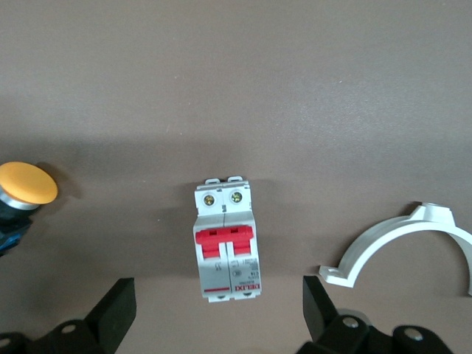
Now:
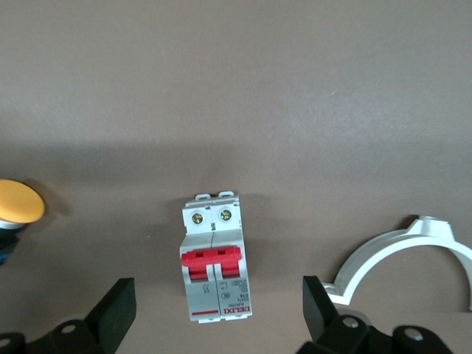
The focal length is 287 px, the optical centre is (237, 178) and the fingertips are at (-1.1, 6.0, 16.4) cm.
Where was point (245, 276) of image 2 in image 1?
[255, 254]
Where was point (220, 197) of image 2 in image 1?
[229, 181]
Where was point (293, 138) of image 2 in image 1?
[301, 125]
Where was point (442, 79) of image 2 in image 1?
[448, 69]
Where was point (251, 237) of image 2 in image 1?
[259, 221]
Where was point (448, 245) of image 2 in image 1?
[449, 231]
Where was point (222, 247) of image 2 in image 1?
[234, 226]
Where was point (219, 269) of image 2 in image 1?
[231, 247]
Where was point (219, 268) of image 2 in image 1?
[231, 246]
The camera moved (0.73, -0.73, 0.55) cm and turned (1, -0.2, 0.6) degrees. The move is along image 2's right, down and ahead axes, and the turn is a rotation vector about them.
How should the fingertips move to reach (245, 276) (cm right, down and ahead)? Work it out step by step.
Same point in image 1: (255, 254)
Lens distortion: small
With the camera's turn undone = (255, 254) rotated by (-1, 0.2, -0.6) degrees = (257, 259)
Parallax in y = 259 − 276 = -17 px
Pixels from centre = 259 − 178 = 81 px
Depth = (focal length × move down − pixels from centre × move ahead) ÷ parallax = (287 × (-0.73) − 81 × 0.55) ÷ (-17) = (-209.51 − 44.55) ÷ (-17) = -254.06 ÷ (-17) = 14.9 cm
Right of the camera = (x − centre x) × depth ÷ focal length = (245 − 237) × 14.9 ÷ 287 = 0.4 cm
Down from the camera = (y − centre y) × depth ÷ focal length = (276 − 178) × 14.9 ÷ 287 = 5.1 cm
From the fingertips = (right, down, depth) − fingertips = (0.4, 5.1, 14.9) − (-1.1, 6.0, 16.4) = (1.5, -0.9, -1.5) cm
Between the fingers? yes
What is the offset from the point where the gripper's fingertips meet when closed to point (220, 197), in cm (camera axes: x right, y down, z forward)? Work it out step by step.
Same point in image 1: (229, 181)
Lens distortion: small
With the camera's turn undone = (229, 181) rotated by (-1, 0.2, -0.6) degrees = (230, 186)
Parallax in y = 186 − 197 = -11 px
Pixels from centre = 186 − 178 = 8 px
Depth = (focal length × move down − pixels from centre × move ahead) ÷ parallax = (287 × (-0.73) − 8 × 0.55) ÷ (-11) = (-209.51 − 4.4) ÷ (-11) = -213.91 ÷ (-11) = 19.4 cm
Right of the camera = (x − centre x) × depth ÷ focal length = (220 − 237) × 19.4 ÷ 287 = -1.1 cm
Down from the camera = (y − centre y) × depth ÷ focal length = (197 − 178) × 19.4 ÷ 287 = 1.3 cm
From the fingertips = (right, down, depth) − fingertips = (-1.1, 1.3, 19.4) − (-1.1, 6.0, 16.4) = (0.0, -4.7, 3.0) cm
Between the fingers? no
